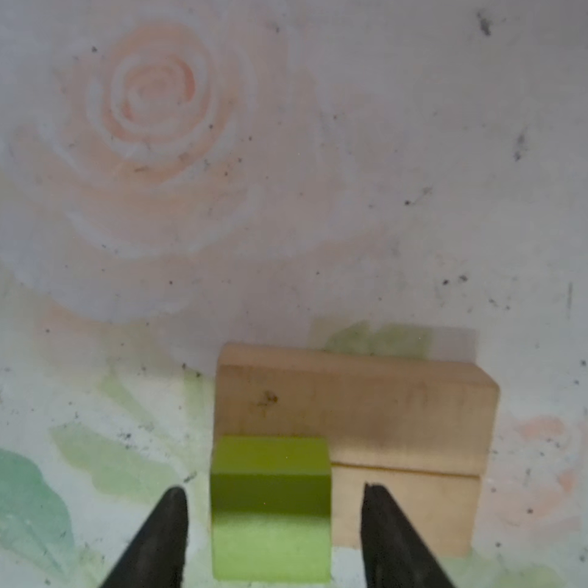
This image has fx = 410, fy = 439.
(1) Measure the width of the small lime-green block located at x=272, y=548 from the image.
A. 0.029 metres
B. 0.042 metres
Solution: A.
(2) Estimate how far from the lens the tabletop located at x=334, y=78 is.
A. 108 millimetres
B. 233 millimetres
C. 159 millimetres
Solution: A.
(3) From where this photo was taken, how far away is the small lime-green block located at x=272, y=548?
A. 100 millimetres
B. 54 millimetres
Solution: A.
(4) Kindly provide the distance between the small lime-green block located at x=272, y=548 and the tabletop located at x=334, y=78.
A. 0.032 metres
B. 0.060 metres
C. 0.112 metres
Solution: C.
